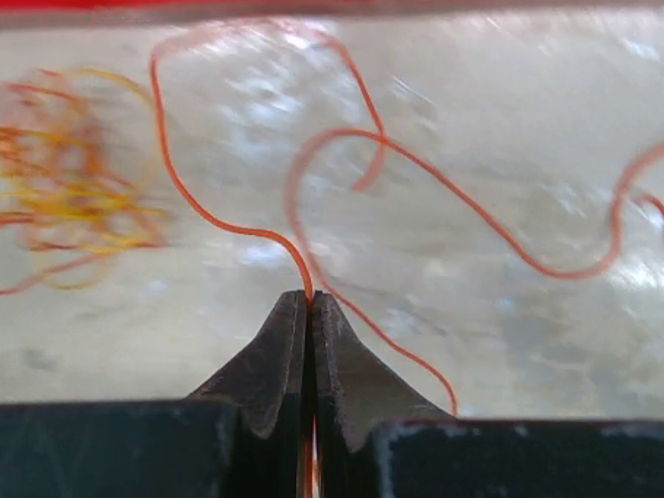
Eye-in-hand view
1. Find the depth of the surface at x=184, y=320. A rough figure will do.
About 295mm
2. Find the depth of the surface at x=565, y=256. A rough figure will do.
About 239mm
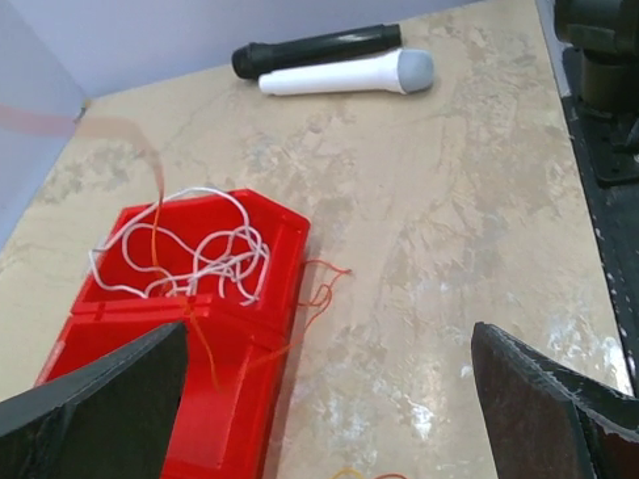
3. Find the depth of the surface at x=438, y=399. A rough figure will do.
About 362mm
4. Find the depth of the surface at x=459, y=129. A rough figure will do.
About 530mm
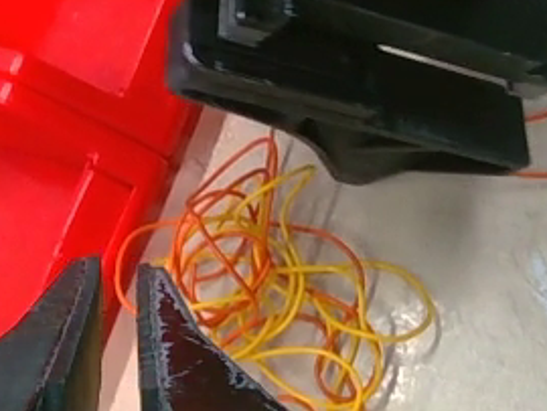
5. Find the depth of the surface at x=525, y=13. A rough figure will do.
About 195mm
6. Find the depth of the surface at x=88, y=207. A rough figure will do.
About 281mm
